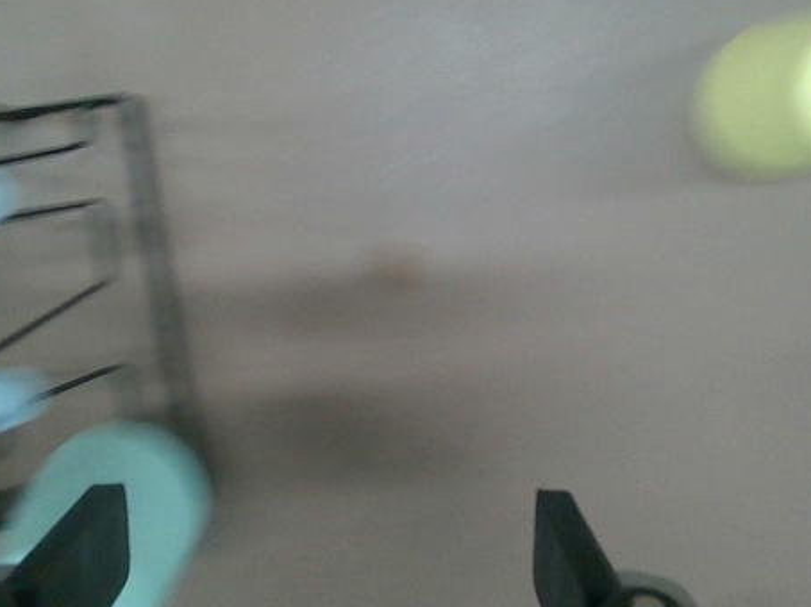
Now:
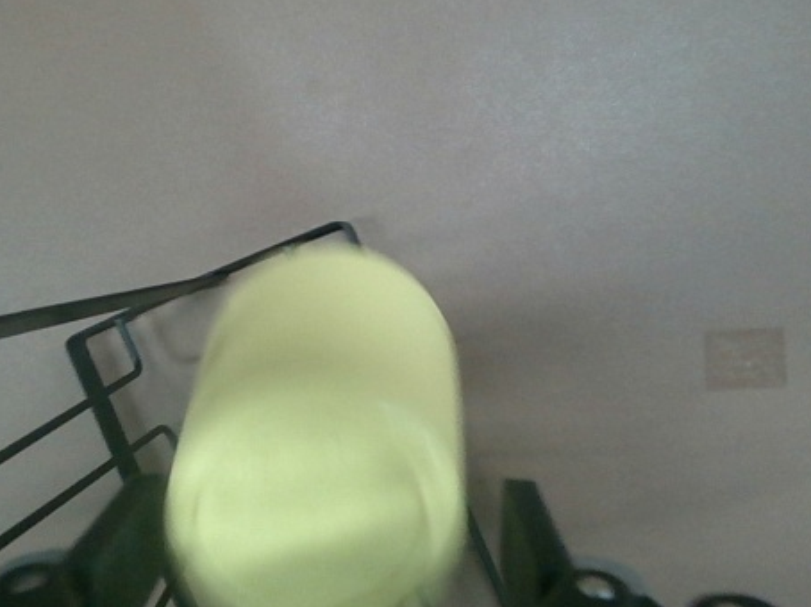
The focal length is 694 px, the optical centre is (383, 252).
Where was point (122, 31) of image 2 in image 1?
out of view
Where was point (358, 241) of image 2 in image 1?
[142, 108]
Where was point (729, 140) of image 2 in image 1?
[428, 96]
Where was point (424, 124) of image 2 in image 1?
[210, 29]
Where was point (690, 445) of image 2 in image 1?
[352, 313]
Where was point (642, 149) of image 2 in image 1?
[365, 88]
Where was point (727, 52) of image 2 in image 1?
[442, 31]
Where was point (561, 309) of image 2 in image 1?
[282, 194]
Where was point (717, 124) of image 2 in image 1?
[422, 82]
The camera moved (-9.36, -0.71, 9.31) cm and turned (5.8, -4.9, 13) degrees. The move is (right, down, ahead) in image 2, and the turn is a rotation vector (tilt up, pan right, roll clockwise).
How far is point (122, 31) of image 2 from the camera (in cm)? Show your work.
In image 1: out of view, so can't triangulate
Depth by eye: about 29.0 cm
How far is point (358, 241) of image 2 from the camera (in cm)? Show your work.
In image 1: (142, 108)
Lens distortion: small
With the camera's turn undone = (142, 108) rotated by (-5.8, 4.9, -13) degrees = (192, 231)
Disparity in x = 192 - 358 = -166 px
Pixels from centre = 192 - 383 = -191 px
Depth = (focal length * move right - pixels from centre * move ahead) / disparity = (694 * (-9.36) - (-191) * 9.31) / (-166) = (-6495.84 - (-1778.21)) / (-166) = -4717.63 / (-166) = 28.4 cm
